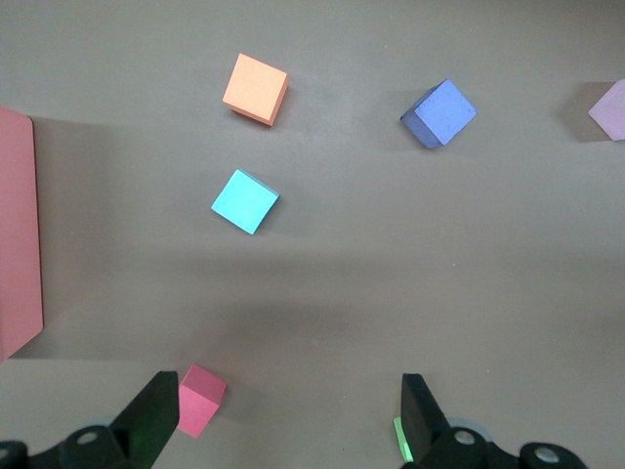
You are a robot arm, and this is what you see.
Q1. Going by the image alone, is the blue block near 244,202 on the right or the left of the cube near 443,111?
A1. Left.

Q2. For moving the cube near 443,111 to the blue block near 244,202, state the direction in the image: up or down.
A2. Down.

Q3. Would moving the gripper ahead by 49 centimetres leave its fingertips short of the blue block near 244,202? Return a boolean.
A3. False

